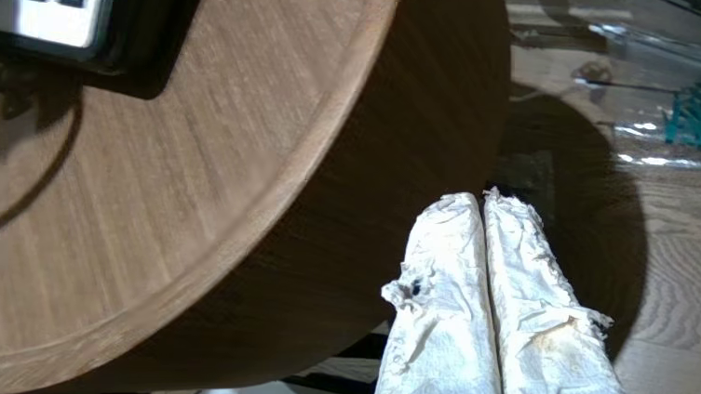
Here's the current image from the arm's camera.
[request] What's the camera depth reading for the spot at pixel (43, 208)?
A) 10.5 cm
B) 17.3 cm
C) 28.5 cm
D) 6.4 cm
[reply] C)
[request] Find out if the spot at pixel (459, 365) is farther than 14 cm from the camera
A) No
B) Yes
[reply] A)
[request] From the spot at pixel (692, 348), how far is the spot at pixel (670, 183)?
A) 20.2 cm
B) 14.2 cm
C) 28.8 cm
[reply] A)
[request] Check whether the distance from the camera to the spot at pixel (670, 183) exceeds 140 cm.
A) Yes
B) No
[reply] B)
